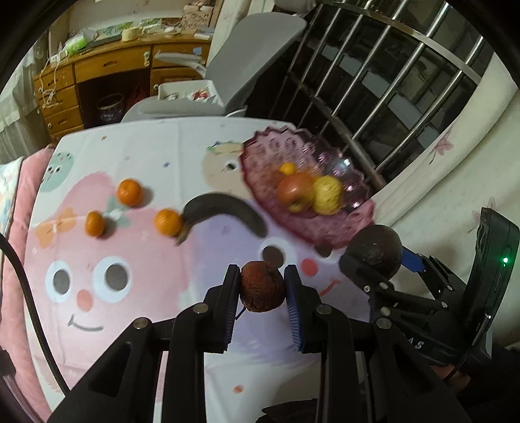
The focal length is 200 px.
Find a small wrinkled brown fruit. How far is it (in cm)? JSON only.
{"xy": [261, 286], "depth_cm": 10.5}
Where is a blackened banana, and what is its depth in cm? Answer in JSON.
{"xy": [224, 211], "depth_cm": 31.4}
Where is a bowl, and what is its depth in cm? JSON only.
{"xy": [260, 162], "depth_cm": 35.7}
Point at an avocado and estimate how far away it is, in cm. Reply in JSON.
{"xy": [377, 252], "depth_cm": 14.5}
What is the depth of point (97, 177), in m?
0.28
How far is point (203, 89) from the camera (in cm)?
74.0
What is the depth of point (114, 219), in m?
0.26
